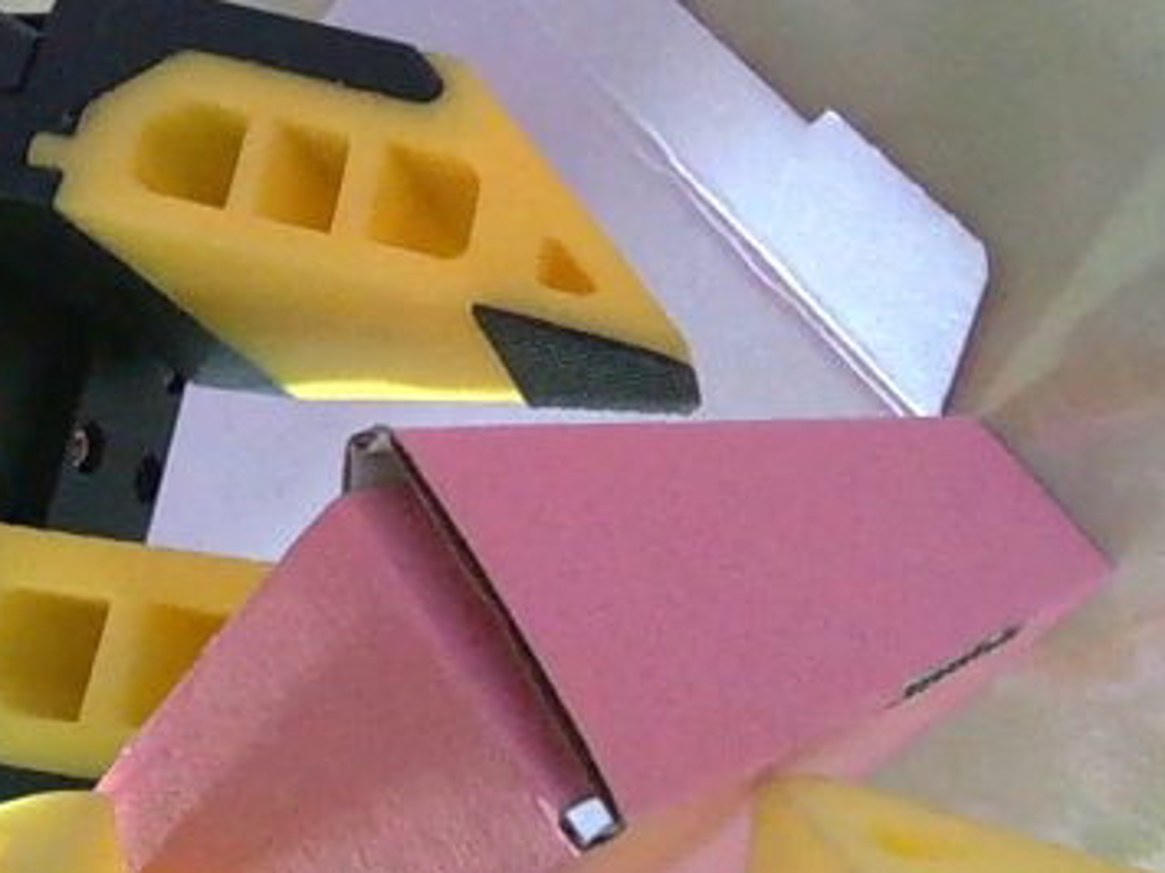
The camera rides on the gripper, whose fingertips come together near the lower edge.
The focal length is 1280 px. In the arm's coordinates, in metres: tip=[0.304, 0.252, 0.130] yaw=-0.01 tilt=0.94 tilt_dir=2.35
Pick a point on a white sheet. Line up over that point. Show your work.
White sheet: pixel (799, 211)
Spot straight below the gripper: (1023, 696)
Gap right in the picture ≈ -0.027 m
Gap up in the picture ≈ 0.074 m
Picture right, in the arm's axes = (cos(yaw), sin(yaw)) = (cos(-0.01), sin(-0.01)) = (1.000, -0.010)
Picture up, in the arm's axes = (-sin(yaw), cos(yaw)) = (0.010, 1.000)
Move = gap right × picture right + gap up × picture up = -0.027 × (1.000, -0.010) + 0.074 × (0.010, 1.000) = (-0.026, 0.074) m
Goal = tip + move = (0.304, 0.252) + (-0.026, 0.074) = (0.278, 0.326) m
Length of the move = √((-0.026)² + 0.074²) = 0.078 m
Lined up before moving (within 0.02 m)? 0.078 ≥ 0.02, so no
